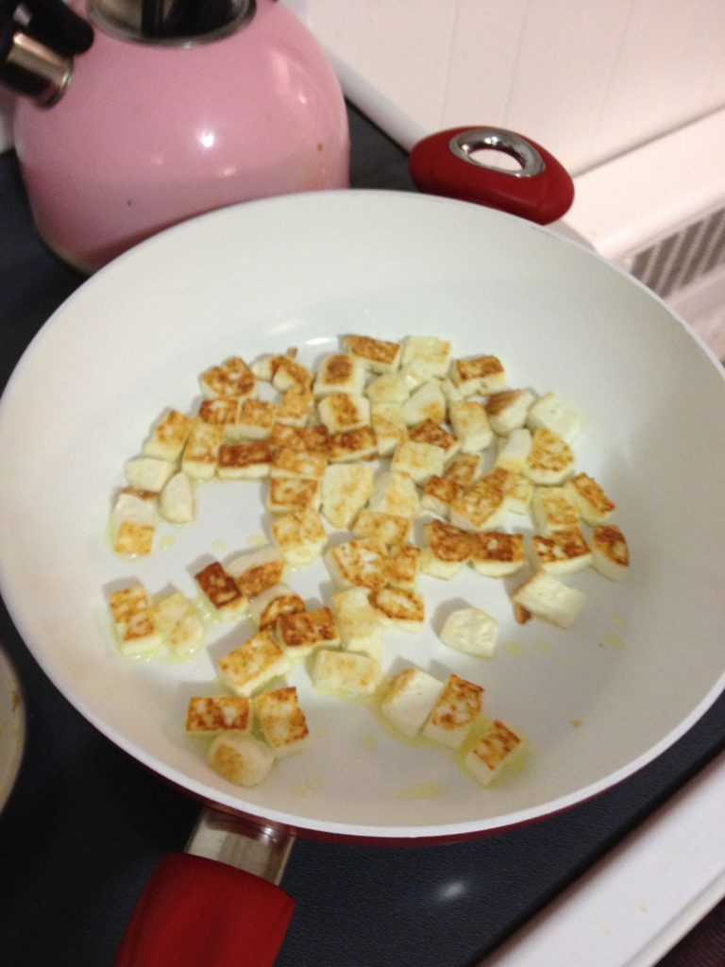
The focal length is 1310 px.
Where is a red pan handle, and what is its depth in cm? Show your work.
Position in the image: (487, 179)
Endpoints: (410, 153), (572, 194)
Size in the image = √((572 − 410)² + (194 − 153)²) = 167 px
Physical size ≈ 9.0 cm
Depth = focal length × physical size / size in the image = 1310 × 9.0 / 167 = 70.6 cm
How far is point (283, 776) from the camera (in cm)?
56.3
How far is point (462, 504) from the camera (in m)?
0.663
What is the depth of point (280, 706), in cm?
57.5
